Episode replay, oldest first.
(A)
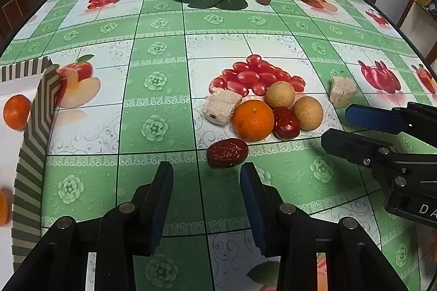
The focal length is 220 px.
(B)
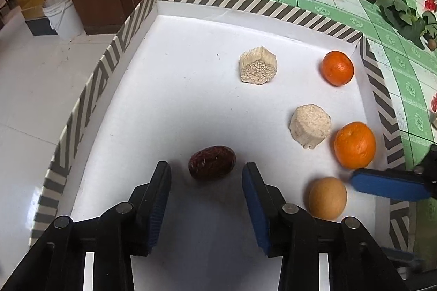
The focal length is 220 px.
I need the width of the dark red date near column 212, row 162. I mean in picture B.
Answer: around 2.0 centimeters
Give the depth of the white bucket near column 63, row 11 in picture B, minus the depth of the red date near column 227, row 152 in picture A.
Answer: 103.8 centimeters
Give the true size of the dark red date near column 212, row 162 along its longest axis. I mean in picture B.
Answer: around 2.9 centimeters
